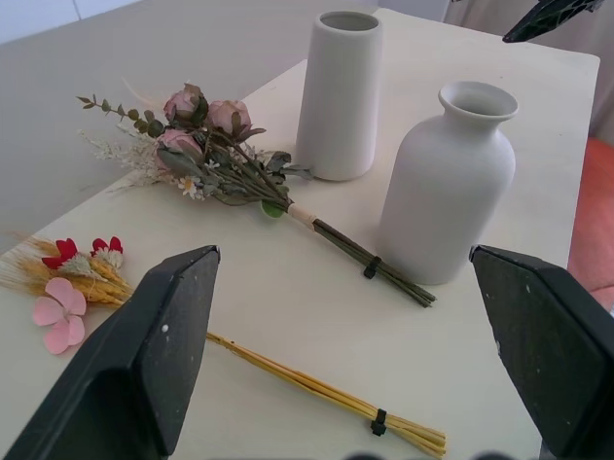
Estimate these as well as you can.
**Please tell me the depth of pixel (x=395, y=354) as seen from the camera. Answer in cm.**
25.5cm

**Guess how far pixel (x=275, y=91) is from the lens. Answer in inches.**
19.2in

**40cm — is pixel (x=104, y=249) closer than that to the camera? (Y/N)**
Y

